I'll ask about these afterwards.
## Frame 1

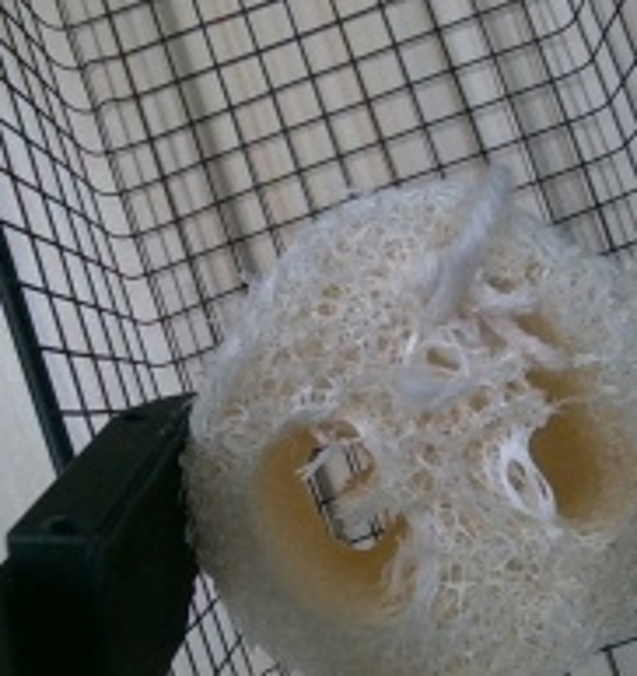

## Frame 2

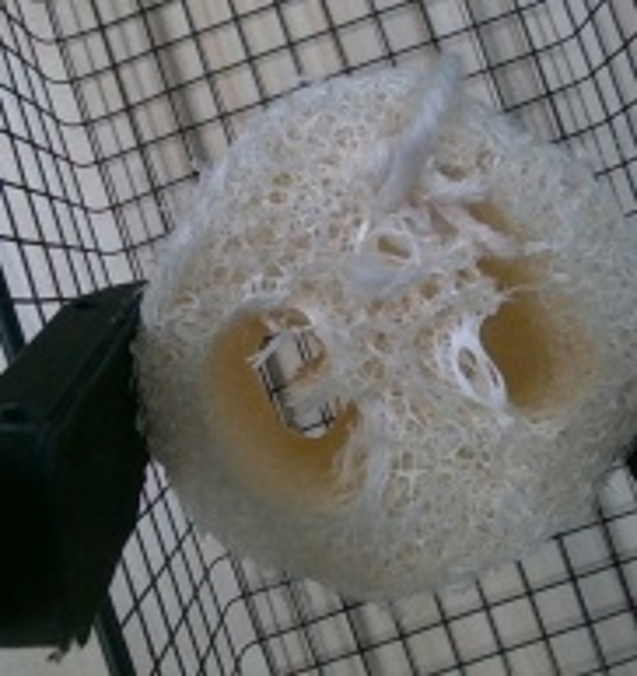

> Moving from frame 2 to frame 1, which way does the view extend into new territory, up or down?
up
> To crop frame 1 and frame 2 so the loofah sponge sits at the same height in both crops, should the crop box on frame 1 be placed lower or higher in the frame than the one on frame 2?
lower
